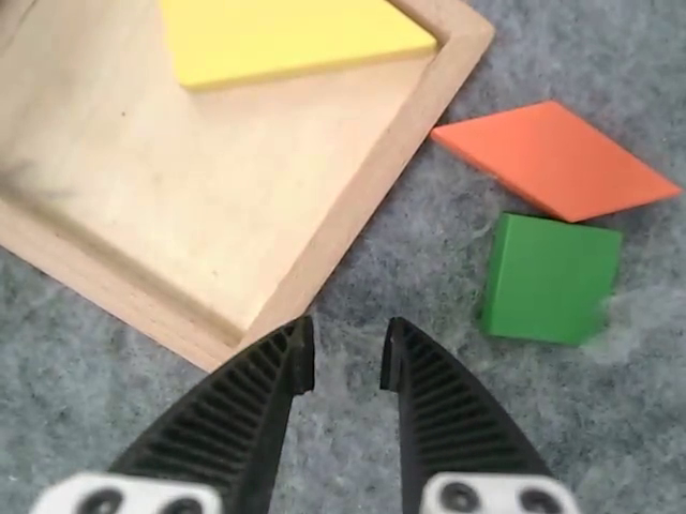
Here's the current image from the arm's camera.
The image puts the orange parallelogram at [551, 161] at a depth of 13.6 cm.
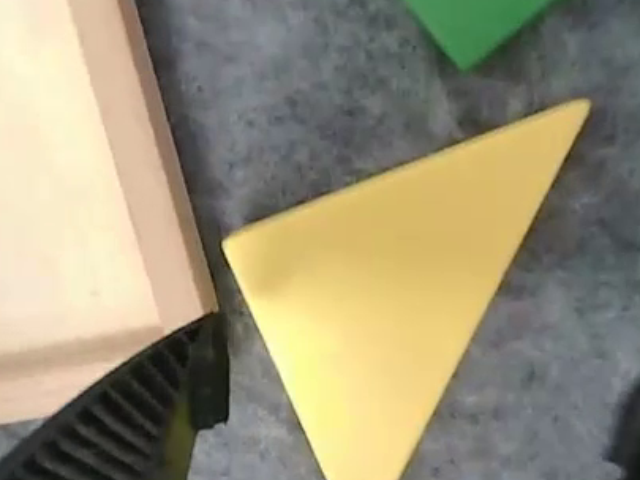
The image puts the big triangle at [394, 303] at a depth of 13.3 cm.
